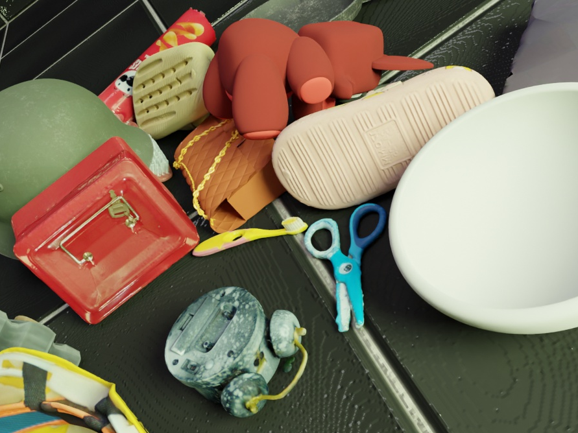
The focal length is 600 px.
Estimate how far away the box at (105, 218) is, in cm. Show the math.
Edge pixels: (39, 278), (162, 183)
True size across the view ≈ 17.0 cm
Size in the image = √((162 − 39)² + (278 − 183)²) = 155 px
Distance = focal length × true size / size in the image = 600 × 17.0 / 155 = 65.8 cm
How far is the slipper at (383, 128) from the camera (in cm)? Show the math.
Edge pixels: (276, 176), (495, 95)
True size across the view ≈ 21.1 cm
Size in the image = √((495 − 276)² + (176 − 95)²) = 233 px
Distance = focal length × true size / size in the image = 600 × 21.1 / 233 = 54.3 cm
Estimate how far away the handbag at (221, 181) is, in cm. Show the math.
Edge pixels: (196, 127), (261, 210)
True size across the view ≈ 11.9 cm
Size in the image = √((261 − 196)² + (210 − 127)²) = 105 px
Distance = focal length × true size / size in the image = 600 × 11.9 / 105 = 68.0 cm
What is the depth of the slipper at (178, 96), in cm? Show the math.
Edge pixels: (172, 47), (172, 133)
True size across the view ≈ 11.5 cm
Size in the image = 133 − 47 = 86 px
Distance = focal length × true size / size in the image = 600 × 11.5 / 86 = 80.2 cm
